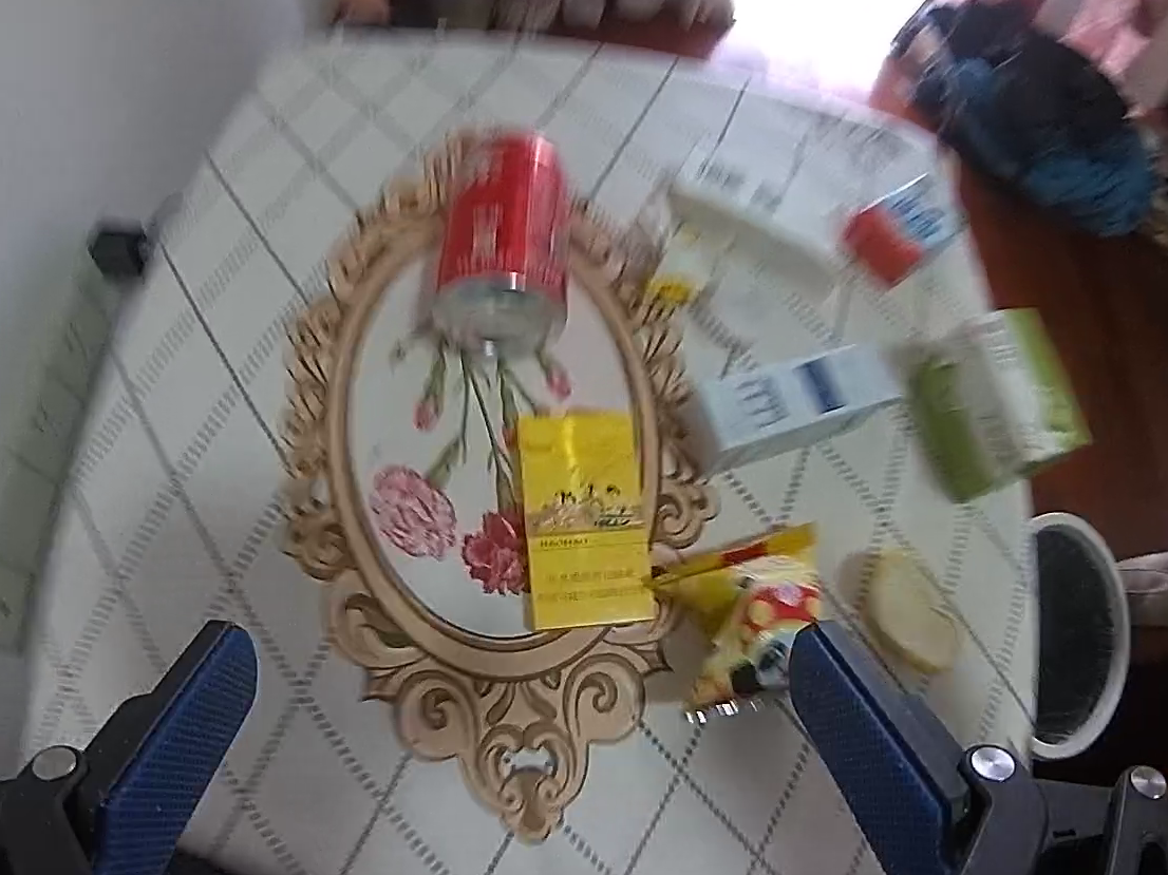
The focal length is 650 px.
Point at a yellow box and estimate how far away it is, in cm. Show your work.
Position in the image: (583, 516)
Edges: (571, 409), (594, 625)
Apparent size = sqrt((594 - 571)^2 + (625 - 409)^2) = 217 px
Real size ≈ 10.0 cm
Depth = focal length * real size / apparent size = 650 * 10.0 / 217 = 30.0 cm
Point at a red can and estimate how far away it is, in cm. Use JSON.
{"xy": [504, 236], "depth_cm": 27.9}
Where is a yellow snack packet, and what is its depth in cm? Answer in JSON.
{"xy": [746, 605], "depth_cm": 23.8}
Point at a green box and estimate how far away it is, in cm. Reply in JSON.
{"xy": [994, 404], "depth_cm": 26.7}
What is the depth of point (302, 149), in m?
0.378
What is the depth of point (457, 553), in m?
0.289
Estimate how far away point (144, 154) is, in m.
0.570
